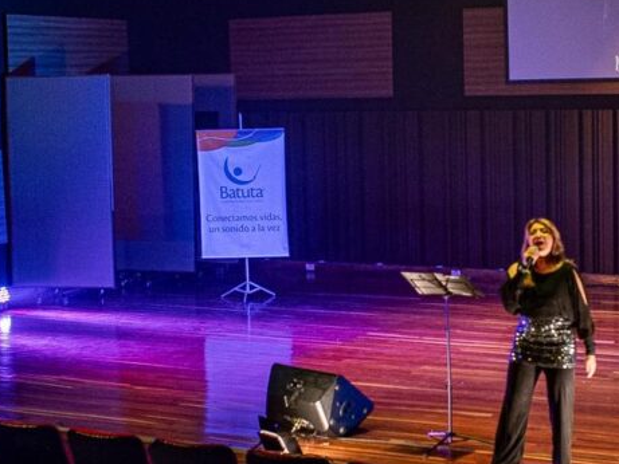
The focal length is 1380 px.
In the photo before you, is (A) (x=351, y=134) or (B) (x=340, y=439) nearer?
(B) (x=340, y=439)

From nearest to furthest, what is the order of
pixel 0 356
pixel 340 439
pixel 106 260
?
pixel 340 439, pixel 0 356, pixel 106 260

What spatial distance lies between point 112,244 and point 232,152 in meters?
1.54

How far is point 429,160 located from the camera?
1549 centimetres

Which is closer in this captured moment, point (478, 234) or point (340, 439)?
point (340, 439)

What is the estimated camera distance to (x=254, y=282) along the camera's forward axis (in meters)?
14.9

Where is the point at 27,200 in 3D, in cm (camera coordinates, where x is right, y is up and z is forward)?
(-287, 32, 1433)

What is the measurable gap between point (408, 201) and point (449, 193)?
0.52 meters

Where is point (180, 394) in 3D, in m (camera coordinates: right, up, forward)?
(-0.94, -1.20, 10.20)

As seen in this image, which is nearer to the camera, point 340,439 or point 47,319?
point 340,439

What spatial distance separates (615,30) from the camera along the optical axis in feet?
45.9

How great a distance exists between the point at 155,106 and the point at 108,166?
4.21 feet

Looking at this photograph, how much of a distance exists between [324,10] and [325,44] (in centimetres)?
40

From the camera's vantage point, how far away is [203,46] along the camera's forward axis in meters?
16.5

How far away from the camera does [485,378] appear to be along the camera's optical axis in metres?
10.3

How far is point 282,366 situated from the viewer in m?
9.11

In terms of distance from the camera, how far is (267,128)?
49.6ft

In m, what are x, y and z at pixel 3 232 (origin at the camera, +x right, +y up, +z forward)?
(-3.20, -0.01, 14.74)

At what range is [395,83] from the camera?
15510 mm

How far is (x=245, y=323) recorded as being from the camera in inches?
510

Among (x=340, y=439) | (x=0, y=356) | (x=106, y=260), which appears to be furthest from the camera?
(x=106, y=260)

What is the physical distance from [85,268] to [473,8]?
4.98 meters

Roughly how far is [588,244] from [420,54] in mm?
2830
